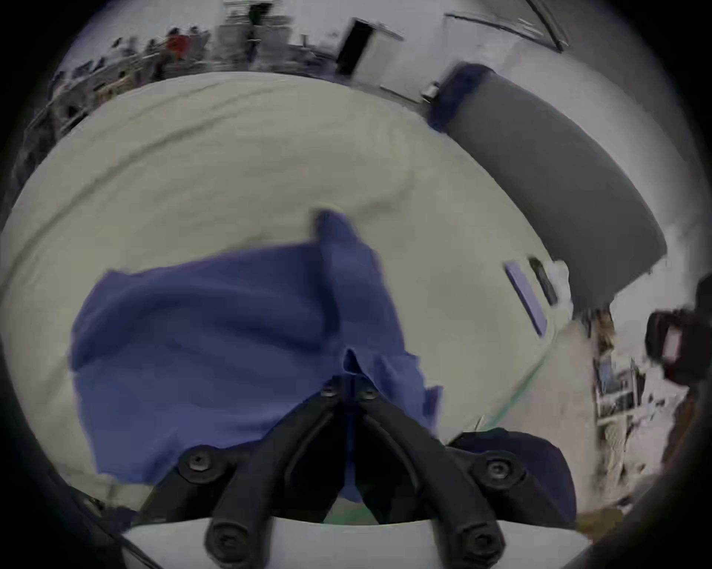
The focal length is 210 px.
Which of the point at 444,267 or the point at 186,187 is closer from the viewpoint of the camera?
the point at 186,187

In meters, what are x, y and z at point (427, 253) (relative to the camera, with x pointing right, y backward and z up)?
(0.096, -0.271, 0.044)

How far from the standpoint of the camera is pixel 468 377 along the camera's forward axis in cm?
20.4

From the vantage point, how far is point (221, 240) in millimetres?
170

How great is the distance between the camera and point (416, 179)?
37.2 cm

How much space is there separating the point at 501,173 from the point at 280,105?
89.9cm

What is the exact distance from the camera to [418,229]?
0.289 metres

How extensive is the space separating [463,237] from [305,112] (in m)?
0.438

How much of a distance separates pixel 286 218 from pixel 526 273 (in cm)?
51.9

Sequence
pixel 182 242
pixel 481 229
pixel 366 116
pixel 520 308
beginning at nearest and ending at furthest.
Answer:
pixel 182 242
pixel 520 308
pixel 481 229
pixel 366 116

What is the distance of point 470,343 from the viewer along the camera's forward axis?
228mm

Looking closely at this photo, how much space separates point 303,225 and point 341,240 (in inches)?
1.72

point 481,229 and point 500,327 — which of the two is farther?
point 481,229

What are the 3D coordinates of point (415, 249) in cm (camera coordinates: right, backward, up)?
(7.7, -26.4, 4.7)

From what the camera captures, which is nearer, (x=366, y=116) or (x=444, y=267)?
(x=444, y=267)

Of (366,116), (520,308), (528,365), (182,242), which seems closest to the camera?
(182,242)

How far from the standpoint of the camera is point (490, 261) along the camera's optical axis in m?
0.339

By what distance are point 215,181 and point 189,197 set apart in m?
0.038

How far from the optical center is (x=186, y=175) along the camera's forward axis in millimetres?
184

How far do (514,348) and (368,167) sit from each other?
1.240 feet

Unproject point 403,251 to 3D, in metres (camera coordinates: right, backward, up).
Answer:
(0.059, -0.254, 0.042)

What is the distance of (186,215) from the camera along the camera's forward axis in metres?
0.165

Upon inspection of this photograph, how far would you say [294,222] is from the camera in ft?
0.691
